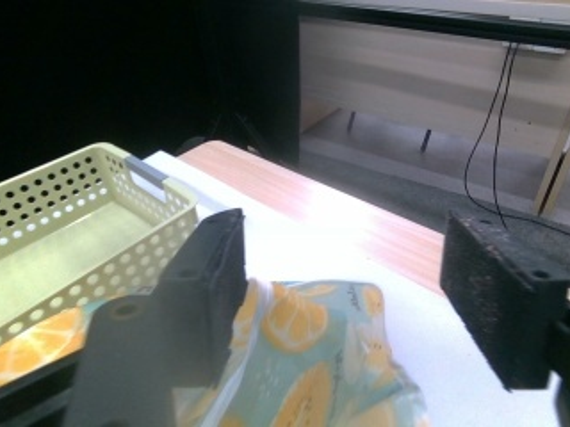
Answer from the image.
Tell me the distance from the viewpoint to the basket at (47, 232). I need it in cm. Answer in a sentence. Measured from the camera, the basket at (47, 232) is 48.8 centimetres away.
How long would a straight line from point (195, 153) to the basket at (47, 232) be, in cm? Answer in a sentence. The estimated distance from the basket at (47, 232) to point (195, 153) is 24.9 centimetres.
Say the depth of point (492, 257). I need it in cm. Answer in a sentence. The distance between the lens and point (492, 257) is 7.7 centimetres.
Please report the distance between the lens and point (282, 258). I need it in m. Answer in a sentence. The distance from the camera to point (282, 258) is 0.406 metres.
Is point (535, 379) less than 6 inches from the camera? yes
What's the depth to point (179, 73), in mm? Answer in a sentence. The z-distance from the camera to point (179, 73) is 1330 millimetres.
